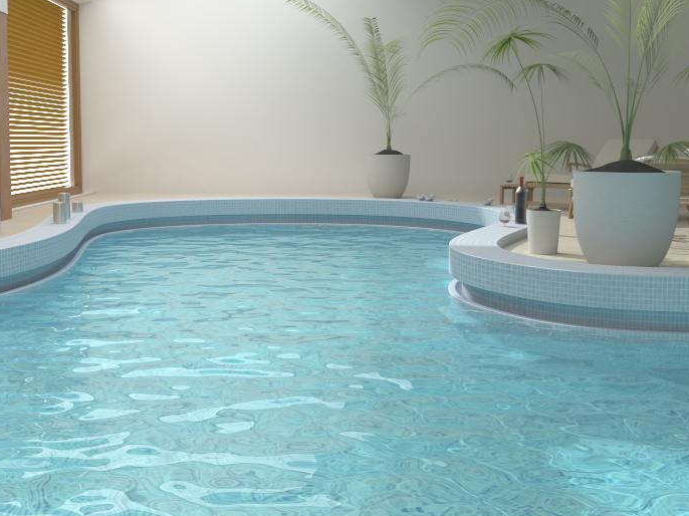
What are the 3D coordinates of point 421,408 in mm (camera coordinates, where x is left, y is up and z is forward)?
(-314, -617, 3735)

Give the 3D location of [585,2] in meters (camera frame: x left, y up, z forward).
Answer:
(-3.70, 3.95, 13.86)

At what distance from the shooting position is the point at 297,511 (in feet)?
8.80

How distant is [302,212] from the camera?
11.8m

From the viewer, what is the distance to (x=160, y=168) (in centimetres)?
1407

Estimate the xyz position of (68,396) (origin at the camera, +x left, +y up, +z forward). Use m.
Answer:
(1.19, -0.60, 3.81)

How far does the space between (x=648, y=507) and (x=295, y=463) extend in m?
1.12

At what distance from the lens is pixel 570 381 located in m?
4.18

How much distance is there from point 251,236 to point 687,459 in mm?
7453

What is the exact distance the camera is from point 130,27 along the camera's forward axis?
1377 centimetres

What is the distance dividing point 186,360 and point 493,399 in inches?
60.4

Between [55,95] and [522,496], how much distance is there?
1202 centimetres

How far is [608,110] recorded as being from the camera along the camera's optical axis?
1408cm

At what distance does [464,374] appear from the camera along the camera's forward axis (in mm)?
4272

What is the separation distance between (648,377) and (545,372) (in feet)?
1.50

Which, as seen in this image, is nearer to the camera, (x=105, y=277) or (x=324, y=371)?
(x=324, y=371)

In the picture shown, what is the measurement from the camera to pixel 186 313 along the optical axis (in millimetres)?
5649

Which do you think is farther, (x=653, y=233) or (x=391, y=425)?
(x=653, y=233)

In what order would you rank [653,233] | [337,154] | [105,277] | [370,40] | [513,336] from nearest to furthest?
[513,336] → [653,233] → [105,277] → [370,40] → [337,154]

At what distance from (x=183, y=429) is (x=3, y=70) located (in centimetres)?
697

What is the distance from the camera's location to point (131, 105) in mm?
13926

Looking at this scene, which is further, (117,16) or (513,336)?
(117,16)

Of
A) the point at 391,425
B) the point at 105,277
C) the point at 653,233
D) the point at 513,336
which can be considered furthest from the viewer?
the point at 105,277
